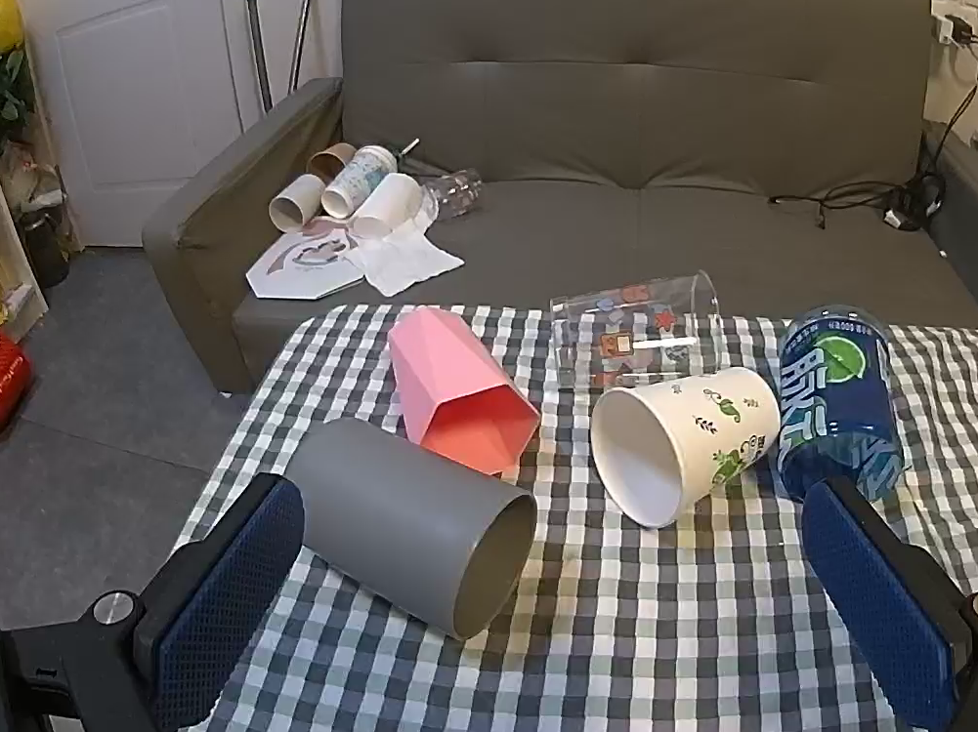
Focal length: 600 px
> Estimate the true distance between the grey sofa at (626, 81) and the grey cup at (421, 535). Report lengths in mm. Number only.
976
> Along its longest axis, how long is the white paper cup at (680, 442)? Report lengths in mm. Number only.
98
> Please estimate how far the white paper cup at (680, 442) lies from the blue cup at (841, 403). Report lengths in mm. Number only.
90
